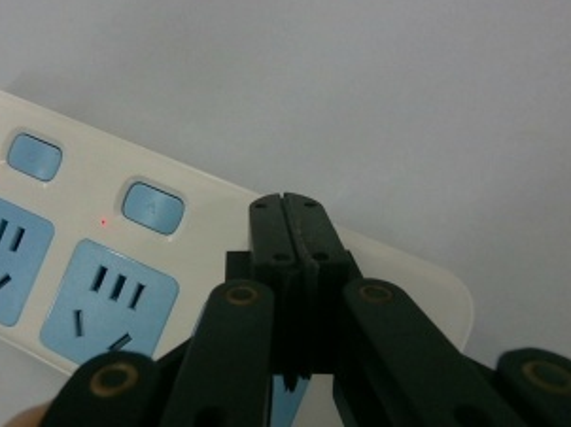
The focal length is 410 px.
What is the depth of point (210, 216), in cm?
11.9
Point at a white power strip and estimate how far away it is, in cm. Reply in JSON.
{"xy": [72, 233], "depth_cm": 12.4}
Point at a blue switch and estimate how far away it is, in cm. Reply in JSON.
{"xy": [33, 157], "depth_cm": 12.9}
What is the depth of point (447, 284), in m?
0.111
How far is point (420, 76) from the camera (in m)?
0.143
